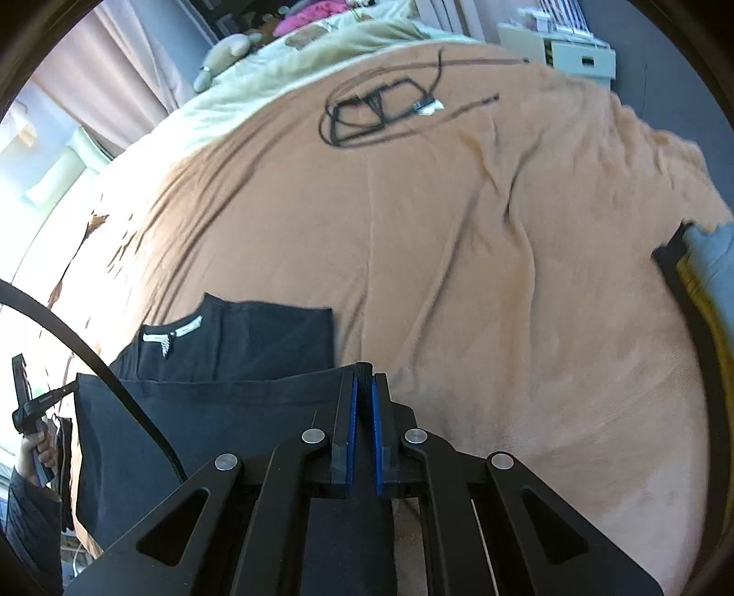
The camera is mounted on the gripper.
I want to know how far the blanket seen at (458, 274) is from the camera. 8.3 in
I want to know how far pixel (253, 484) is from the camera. 2.6 in
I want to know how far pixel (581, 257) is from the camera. 6.9 in
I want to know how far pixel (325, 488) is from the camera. 2.7 in
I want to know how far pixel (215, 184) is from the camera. 17.5 in
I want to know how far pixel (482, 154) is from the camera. 10.0 in
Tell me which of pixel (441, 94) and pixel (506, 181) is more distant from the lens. pixel (441, 94)
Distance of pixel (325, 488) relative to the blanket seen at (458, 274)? 7.1 in
